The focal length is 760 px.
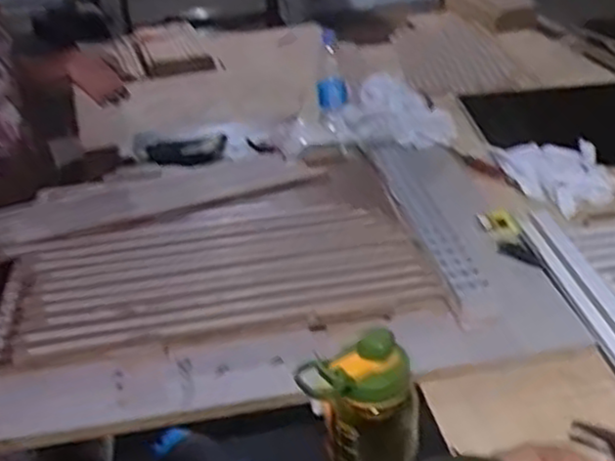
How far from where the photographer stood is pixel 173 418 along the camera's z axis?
910 millimetres

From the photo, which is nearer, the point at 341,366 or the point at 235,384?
the point at 341,366

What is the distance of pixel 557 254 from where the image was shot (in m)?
1.128

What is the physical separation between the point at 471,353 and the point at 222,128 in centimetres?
82.7

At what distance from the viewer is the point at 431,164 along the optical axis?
4.660 ft

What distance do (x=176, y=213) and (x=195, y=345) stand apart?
0.339 meters

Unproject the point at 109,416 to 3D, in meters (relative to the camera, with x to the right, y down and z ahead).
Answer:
(-0.233, 0.219, 0.903)

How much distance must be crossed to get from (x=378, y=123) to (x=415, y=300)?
0.575 meters

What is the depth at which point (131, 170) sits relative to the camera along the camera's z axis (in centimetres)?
141.3

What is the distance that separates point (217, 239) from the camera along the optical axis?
1192mm

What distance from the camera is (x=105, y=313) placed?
1.056 meters

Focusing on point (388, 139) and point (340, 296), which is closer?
point (340, 296)

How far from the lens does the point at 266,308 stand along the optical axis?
1.067 metres

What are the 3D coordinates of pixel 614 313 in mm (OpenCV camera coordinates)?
(407, 110, 1005)

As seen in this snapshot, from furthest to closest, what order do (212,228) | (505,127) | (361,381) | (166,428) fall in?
(505,127)
(212,228)
(166,428)
(361,381)

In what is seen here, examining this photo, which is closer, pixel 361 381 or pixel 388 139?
pixel 361 381

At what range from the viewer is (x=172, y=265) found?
1127 mm

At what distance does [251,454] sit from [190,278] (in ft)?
0.979

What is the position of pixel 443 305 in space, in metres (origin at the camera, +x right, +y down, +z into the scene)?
(0.185, 0.102, 1.035)

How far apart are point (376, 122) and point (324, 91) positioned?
0.154m

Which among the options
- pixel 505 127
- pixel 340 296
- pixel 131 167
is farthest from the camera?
pixel 505 127

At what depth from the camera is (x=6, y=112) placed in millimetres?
1295

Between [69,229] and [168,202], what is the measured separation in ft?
0.553
